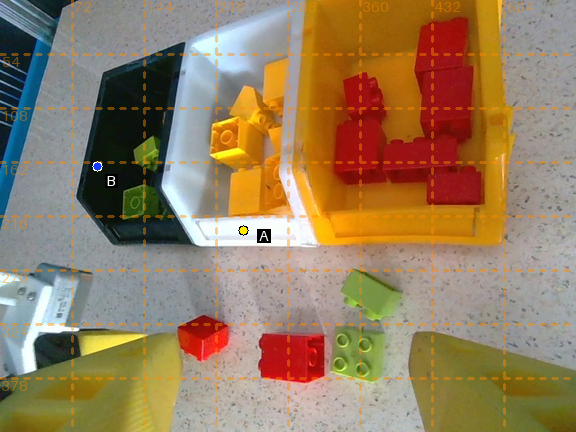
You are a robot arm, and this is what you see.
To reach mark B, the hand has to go left.
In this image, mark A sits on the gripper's left.
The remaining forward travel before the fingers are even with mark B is 11 in.
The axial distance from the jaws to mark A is 7 in.
